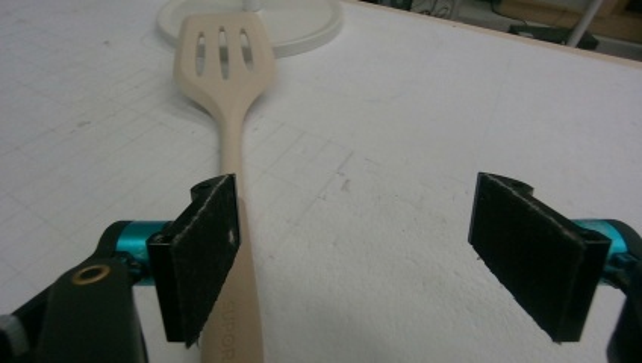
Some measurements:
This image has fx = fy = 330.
> Say whether the spot at pixel (124, 26) is located less than 80 cm from the camera that shot this. Return a boolean.
True
> Do you have the spatula in sight? Return a boolean.
True
